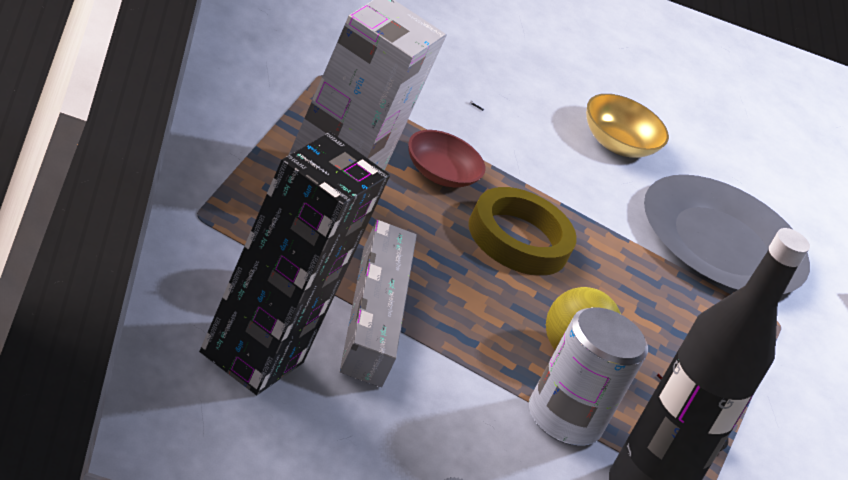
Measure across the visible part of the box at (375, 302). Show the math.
Physical size ≈ 4.5 cm
Edge pixels: (354, 298), (403, 308)
Size in the image = √((403 − 354)² + (308 − 298)²) = 50 px
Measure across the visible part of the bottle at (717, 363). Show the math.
Physical size ≈ 7.4 cm
Edge pixels: (682, 343), (757, 386)
Size in the image = √((757 − 682)² + (386 − 343)²) = 86 px
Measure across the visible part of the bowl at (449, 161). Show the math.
Physical size ≈ 8.1 cm
Edge pixels: (409, 141), (481, 177)
Size in the image = √((481 − 409)² + (177 − 141)²) = 80 px
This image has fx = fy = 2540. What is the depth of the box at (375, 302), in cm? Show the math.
Depth = focal length × physical size ÷ size in the image = 2540 × 4.5 ÷ 50 = 228.6 cm
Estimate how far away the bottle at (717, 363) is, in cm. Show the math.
Depth = focal length × physical size ÷ size in the image = 2540 × 7.4 ÷ 86 = 218.6 cm
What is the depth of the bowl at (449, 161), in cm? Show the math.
Depth = focal length × physical size ÷ size in the image = 2540 × 8.1 ÷ 80 = 257.2 cm
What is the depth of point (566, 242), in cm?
251.4
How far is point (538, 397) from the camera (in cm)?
230.3
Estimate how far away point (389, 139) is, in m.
2.42
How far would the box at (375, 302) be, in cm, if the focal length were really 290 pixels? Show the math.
Depth = focal length × physical size ÷ size in the image = 290 × 4.5 ÷ 50 = 26.1 cm
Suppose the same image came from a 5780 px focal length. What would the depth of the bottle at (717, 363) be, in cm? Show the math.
Depth = focal length × physical size ÷ size in the image = 5780 × 7.4 ÷ 86 = 497.3 cm
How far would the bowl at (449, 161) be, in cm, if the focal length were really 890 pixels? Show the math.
Depth = focal length × physical size ÷ size in the image = 890 × 8.1 ÷ 80 = 90.1 cm
